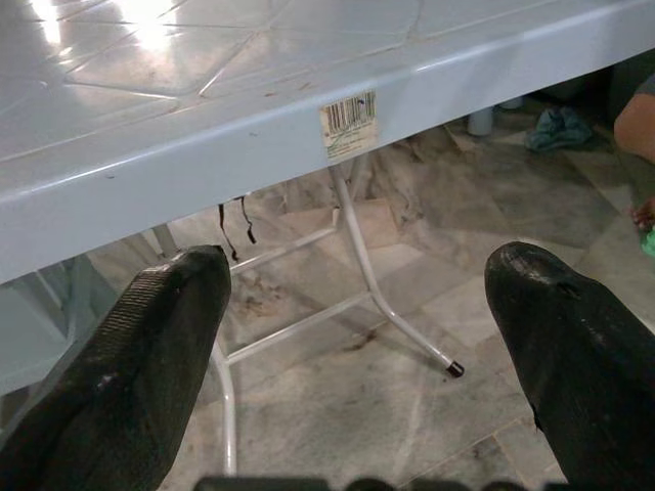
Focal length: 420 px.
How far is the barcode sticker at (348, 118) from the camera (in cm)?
22.5
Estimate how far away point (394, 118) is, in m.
0.230
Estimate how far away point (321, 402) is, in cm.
89.6
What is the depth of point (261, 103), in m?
0.213
